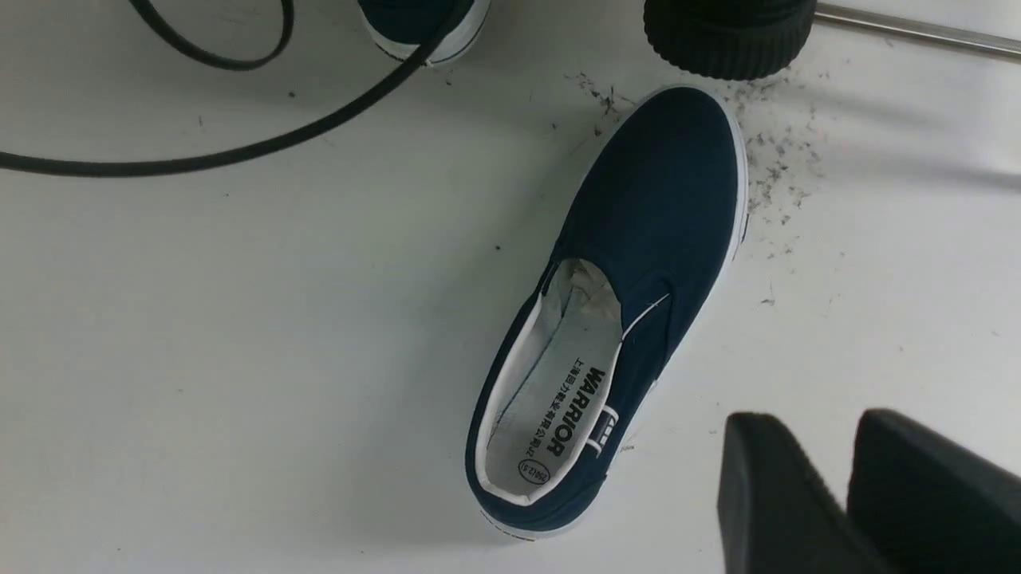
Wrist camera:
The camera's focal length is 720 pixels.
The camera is 40.4cm above the tabletop.
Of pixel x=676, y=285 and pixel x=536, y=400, pixel x=536, y=400 is lower.
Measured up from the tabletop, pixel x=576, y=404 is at 2.1cm.
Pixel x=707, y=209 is 4.8cm above the tabletop.
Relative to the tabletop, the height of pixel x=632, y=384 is 5.3cm.
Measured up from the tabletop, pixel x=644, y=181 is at 6.9cm.
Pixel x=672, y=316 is 4.3cm above the tabletop.
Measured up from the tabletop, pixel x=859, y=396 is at 0.0cm.
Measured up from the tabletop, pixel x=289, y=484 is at 0.0cm.
